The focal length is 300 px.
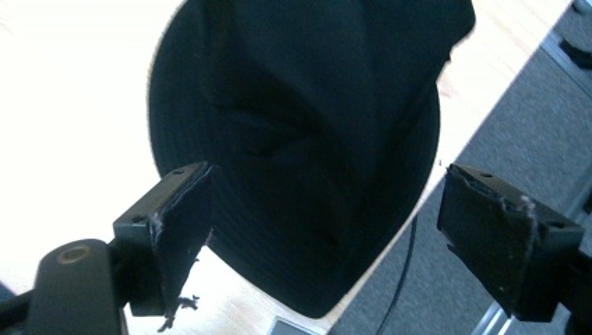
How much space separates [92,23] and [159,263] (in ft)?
0.86

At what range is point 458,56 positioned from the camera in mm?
292

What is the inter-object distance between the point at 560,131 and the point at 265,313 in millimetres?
1300

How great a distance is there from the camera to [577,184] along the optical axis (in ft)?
3.50

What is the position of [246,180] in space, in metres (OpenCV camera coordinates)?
(-0.040, 0.011, 0.245)

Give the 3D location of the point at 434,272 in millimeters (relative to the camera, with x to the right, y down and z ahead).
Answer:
(440, 334, 954)

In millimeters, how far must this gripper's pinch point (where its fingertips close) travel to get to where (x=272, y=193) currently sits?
138

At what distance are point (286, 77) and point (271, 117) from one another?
0.04 metres

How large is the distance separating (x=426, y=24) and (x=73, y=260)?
31.1cm

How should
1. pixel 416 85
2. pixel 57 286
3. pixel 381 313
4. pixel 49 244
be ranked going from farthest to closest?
pixel 381 313, pixel 416 85, pixel 49 244, pixel 57 286

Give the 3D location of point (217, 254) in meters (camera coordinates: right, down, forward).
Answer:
(-0.061, 0.069, 0.237)

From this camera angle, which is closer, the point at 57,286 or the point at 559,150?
the point at 57,286

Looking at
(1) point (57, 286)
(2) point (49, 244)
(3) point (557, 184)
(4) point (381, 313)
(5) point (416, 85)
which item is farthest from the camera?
(3) point (557, 184)

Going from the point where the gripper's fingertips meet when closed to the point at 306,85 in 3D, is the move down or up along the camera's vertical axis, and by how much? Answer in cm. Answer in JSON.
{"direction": "up", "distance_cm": 7.1}

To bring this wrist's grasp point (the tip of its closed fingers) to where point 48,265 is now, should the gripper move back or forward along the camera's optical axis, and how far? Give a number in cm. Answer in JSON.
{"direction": "back", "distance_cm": 5.3}

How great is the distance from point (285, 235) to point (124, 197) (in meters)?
0.13

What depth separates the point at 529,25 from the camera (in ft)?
1.01

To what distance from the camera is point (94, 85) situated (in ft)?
0.79

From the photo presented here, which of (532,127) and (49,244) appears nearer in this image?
(49,244)

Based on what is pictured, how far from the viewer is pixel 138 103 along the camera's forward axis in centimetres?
24.3

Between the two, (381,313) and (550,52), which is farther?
(550,52)

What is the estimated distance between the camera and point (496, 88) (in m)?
0.29

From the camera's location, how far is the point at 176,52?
246 millimetres

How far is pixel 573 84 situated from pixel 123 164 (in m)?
1.46

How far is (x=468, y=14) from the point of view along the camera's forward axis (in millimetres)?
290

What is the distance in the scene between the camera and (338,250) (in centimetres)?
24.9

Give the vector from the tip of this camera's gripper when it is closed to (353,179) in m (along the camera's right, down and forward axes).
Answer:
(0.039, 0.003, 0.137)
